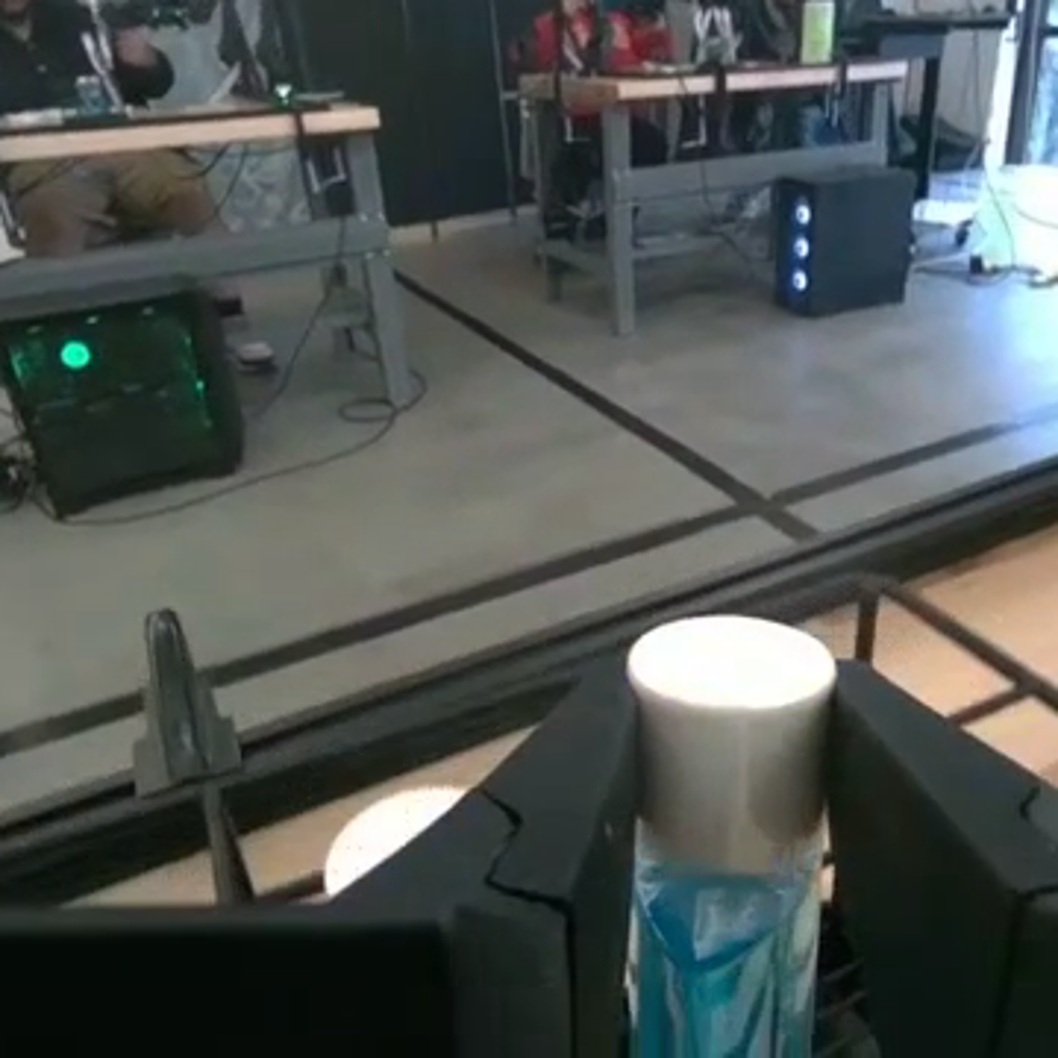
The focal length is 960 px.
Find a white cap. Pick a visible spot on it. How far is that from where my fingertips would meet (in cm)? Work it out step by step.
Where the fingertips would meet: at (735, 704), depth ≈ 11.0 cm
White cap: at (730, 674), depth ≈ 9.9 cm
Forward = object depth − fingertip depth = 9.9 − 11.0 = -1.1 cm
Right of the fingertips ≈ -0.1 cm
Down from the fingertips ≈ -0.5 cm
Total distance = √(forward² + right² + down²) = √((-1.1)² + (-0.1)² + (-0.5)²) = 1.2 cm
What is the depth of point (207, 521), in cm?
237.7
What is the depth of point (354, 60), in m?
4.340
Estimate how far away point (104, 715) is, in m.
1.713
